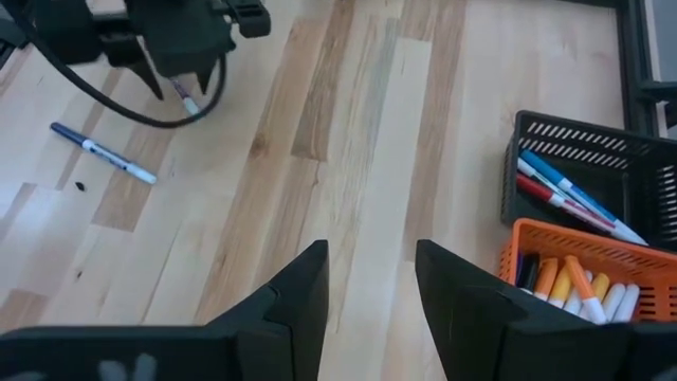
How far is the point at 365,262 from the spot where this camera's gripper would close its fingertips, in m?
0.227

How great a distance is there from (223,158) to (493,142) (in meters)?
0.292

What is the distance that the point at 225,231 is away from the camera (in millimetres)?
340

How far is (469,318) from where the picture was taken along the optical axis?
0.233 feet

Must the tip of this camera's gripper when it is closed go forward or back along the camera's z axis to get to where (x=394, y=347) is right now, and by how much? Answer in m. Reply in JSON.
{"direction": "forward", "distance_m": 0.197}

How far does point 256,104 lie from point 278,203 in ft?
0.400

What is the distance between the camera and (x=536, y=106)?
0.389m

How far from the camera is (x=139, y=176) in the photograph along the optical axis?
0.356 meters

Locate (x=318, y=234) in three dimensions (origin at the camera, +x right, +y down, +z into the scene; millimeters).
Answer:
(-20, 42, 340)

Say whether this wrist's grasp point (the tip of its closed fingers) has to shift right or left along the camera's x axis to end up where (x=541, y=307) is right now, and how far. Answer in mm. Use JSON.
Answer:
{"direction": "right", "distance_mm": 27}

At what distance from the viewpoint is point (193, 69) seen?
0.265m

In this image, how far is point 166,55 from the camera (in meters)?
0.247

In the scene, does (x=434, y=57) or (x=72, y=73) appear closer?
(x=72, y=73)

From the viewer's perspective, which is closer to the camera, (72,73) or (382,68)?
(72,73)

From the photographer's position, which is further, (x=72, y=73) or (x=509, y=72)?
(x=509, y=72)

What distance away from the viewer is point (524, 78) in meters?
0.401

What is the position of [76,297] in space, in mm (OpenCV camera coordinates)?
(-246, 99, 319)

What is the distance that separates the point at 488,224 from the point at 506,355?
12.18 inches

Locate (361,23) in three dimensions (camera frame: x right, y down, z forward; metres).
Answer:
(0.028, -0.210, 0.427)

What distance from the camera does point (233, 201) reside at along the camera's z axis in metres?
0.350

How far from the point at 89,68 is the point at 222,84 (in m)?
0.165

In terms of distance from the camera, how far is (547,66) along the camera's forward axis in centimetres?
40.8

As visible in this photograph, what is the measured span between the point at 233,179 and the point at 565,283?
1.095 ft

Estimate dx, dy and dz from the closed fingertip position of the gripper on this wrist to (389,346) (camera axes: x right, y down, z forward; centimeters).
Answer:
(3.5, 12.0, 19.7)

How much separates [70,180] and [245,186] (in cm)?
18.6
